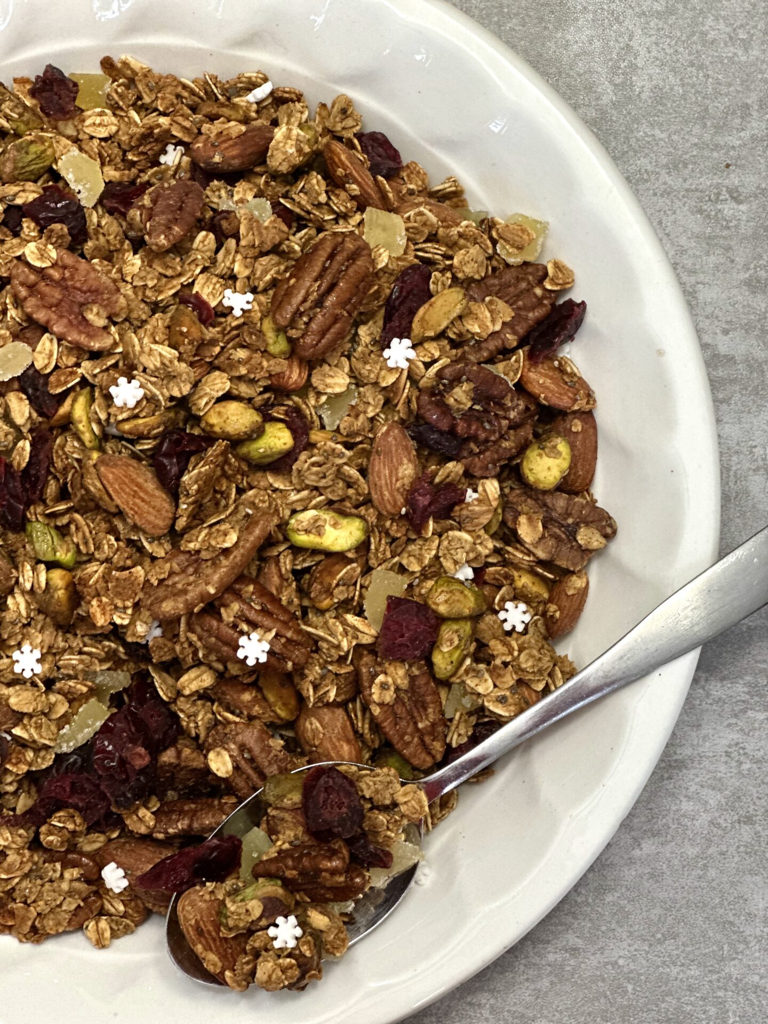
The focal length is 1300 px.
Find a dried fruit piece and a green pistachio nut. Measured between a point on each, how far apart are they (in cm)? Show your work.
Dried fruit piece: at (194, 865), depth: about 28.7 cm
Green pistachio nut: at (326, 530), depth: about 29.0 cm
Difference in the image plane: about 7.9 cm
Depth difference = 29.0 - 28.7 = 0.3 cm
Total distance = sqrt(difference in the image plane^2 + depth difference^2) = sqrt(7.9^2 + 0.3^2) = 7.9 cm
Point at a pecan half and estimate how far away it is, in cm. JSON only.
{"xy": [209, 572], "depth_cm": 28.4}
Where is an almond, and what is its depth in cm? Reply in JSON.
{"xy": [209, 932], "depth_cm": 28.2}
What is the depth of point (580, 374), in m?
0.307
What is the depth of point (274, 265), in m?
0.297
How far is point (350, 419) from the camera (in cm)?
29.5
